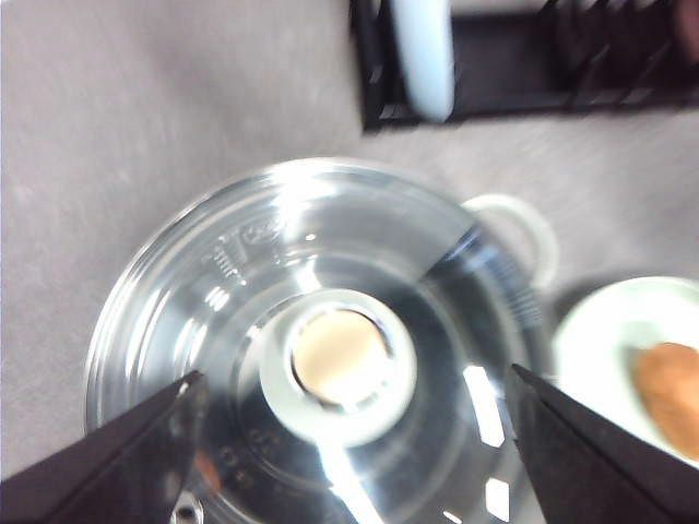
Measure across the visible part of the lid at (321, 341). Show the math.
Physical size ≈ 23.5 cm
Edge pixels: (93, 341), (542, 341)
Size in the image = 542 - 93 = 449 px
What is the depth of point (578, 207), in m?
0.458
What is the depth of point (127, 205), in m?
0.424
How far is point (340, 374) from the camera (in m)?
0.202
